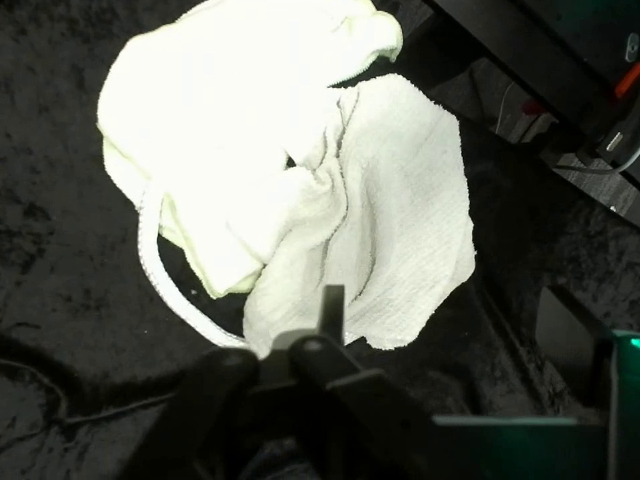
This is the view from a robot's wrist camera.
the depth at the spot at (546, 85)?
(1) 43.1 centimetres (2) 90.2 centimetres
(1) 43.1 centimetres
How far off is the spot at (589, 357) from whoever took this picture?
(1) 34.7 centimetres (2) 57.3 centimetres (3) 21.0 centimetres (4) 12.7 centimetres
(4) 12.7 centimetres
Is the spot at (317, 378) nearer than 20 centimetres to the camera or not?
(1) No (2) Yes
(2) Yes
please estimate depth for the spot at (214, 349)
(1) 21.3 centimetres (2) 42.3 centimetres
(2) 42.3 centimetres
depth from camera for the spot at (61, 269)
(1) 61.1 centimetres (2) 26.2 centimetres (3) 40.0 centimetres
(3) 40.0 centimetres
